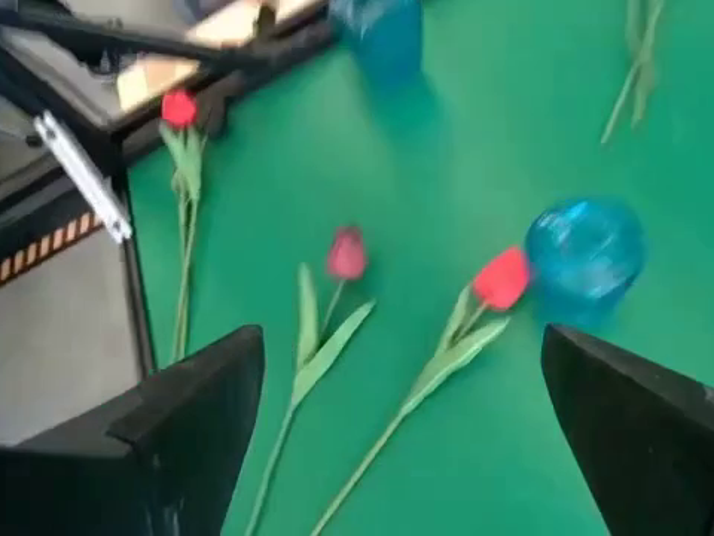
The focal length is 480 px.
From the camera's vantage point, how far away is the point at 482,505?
1.088ft

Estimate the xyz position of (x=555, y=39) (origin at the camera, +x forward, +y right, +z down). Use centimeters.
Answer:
(47.1, 19.7, -22.6)

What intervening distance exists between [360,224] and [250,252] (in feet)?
0.391

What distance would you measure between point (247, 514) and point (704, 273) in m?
0.391

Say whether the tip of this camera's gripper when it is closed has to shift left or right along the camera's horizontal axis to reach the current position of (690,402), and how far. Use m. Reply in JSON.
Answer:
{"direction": "right", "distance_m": 0.037}

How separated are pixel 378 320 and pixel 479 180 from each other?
0.513ft

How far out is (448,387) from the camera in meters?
0.372

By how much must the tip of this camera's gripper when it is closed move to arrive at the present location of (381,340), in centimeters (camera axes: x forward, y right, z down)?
(29.7, 0.9, 4.3)

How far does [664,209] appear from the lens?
0.371m

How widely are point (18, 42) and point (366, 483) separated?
527mm

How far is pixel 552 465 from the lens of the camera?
1.073 ft

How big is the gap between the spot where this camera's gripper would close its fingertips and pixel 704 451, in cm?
5.7

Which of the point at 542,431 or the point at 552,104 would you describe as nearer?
the point at 542,431

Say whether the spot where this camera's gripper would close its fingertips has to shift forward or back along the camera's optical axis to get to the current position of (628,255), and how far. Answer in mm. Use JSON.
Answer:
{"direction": "forward", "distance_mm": 174}

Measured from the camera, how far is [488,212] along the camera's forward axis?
0.421 meters

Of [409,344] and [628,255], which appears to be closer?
[628,255]

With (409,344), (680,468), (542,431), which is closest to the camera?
(680,468)

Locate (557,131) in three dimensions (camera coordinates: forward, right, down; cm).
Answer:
(43.0, 18.0, -12.2)

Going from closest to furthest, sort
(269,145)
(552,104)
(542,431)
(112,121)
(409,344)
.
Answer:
1. (542,431)
2. (409,344)
3. (552,104)
4. (269,145)
5. (112,121)

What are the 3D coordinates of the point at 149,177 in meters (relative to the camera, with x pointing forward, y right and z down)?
(0.597, -0.257, -0.112)

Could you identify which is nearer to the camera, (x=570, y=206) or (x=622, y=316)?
(x=570, y=206)

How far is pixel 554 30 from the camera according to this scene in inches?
18.75

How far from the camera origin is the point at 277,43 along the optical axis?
58.5 cm

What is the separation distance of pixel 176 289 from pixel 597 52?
477mm

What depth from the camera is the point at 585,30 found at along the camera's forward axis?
463 mm

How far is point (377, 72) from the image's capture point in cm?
49.5

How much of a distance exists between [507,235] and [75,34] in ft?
1.499
